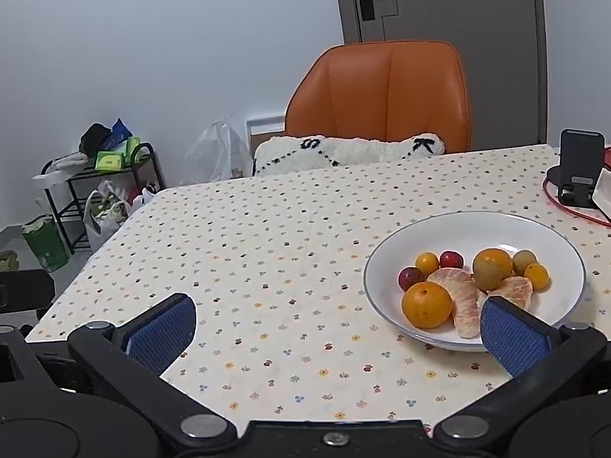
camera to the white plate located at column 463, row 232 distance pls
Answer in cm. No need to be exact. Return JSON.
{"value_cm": 47}
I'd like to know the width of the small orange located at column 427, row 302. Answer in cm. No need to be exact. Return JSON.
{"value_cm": 4}
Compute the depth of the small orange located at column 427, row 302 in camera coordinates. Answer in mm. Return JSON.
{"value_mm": 365}
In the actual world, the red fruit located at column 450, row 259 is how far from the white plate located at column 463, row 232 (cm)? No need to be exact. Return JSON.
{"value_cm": 5}
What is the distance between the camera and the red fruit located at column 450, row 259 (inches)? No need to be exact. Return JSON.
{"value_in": 17}
